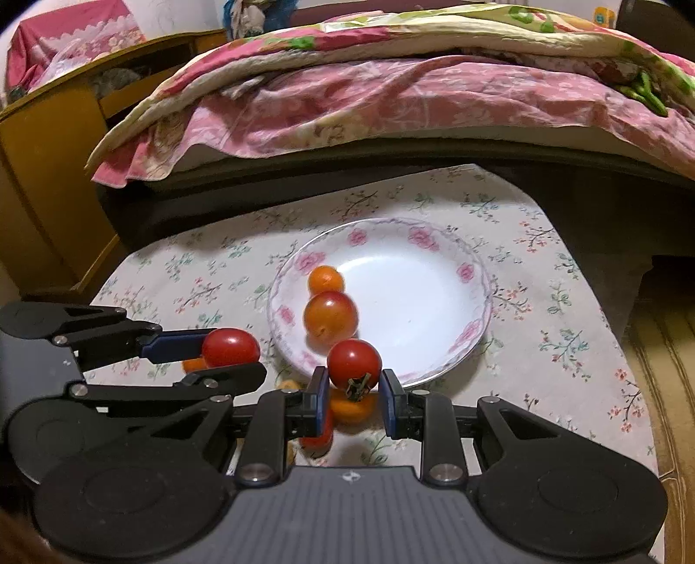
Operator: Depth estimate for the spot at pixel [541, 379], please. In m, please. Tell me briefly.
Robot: Depth: 0.219 meters.
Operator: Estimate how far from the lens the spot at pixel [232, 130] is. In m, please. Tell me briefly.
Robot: Looks like 0.339 meters.
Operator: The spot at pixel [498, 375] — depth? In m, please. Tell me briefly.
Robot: 0.229 meters from the camera.
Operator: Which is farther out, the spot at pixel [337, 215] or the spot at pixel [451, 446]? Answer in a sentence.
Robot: The spot at pixel [337, 215] is the more distant one.
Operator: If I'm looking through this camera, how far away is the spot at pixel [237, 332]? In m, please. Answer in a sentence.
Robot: It's about 0.182 meters away.
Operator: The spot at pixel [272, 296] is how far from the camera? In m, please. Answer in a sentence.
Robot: It's about 0.272 meters away.
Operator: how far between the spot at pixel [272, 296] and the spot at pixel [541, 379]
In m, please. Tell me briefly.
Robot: Approximately 0.234 meters.
